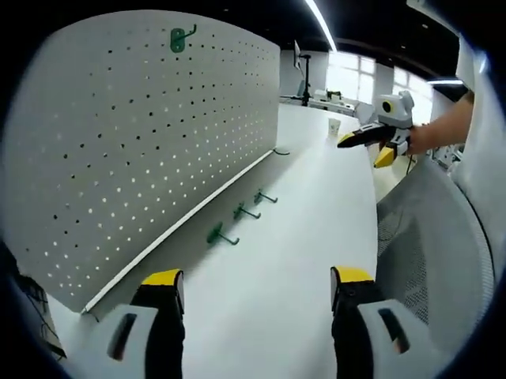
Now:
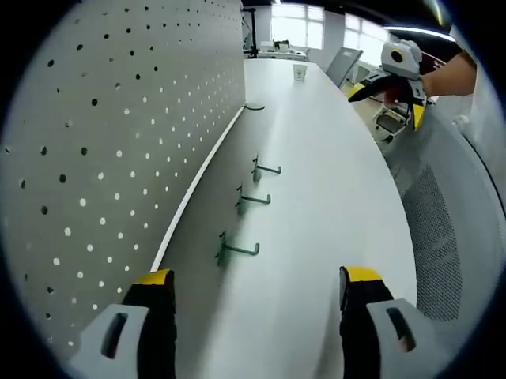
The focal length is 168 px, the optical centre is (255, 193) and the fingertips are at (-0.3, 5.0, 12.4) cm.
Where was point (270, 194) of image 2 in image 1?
[261, 213]
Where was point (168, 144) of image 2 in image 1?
[193, 167]
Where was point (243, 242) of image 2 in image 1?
[230, 235]
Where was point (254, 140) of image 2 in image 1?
[268, 178]
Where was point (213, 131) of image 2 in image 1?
[233, 167]
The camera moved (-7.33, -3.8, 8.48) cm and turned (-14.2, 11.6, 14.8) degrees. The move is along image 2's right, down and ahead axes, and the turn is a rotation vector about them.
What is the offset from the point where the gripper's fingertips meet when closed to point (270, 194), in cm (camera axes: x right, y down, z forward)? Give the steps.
Same point in image 1: (261, 213)
Lens distortion: small
Without the rotation = (261, 213) rotated by (14.2, -11.6, -14.8) degrees = (226, 174)
Shift in x = 226 - 270 = -44 px
Pixels from centre = 226 - 255 = -29 px
Depth = (focal length * move right - pixels from centre * move ahead) / shift = (168 * (-7.33) - (-29) * 8.48) / (-44) = (-1231.44 - (-245.92)) / (-44) = -985.52 / (-44) = 22.4 cm
Right of the camera = (x - centre x) * depth / focal length = (270 - 255) * 22.4 / 168 = 2.0 cm
Down from the camera = (y - centre y) * depth / focal length = (194 - 193) * 22.4 / 168 = 0.1 cm
Offset = (right, down, depth) - fingertips = (2.0, 0.1, 22.4) - (-0.3, 5.0, 12.4) = (2.3, -4.9, 10.0) cm
Between the fingers? no
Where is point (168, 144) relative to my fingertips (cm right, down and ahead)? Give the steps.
Same point in image 1: (193, 167)
Lens distortion: too large to triangulate
Depth ≈ 16.8 cm
Right of the camera ≈ -10.0 cm
Down from the camera ≈ -5.7 cm
Offset = (right, down, depth) - fingertips = (-10.0, -5.7, 16.8) - (-0.3, 5.0, 12.4) = (-9.7, -10.7, 4.4) cm
Between the fingers? no
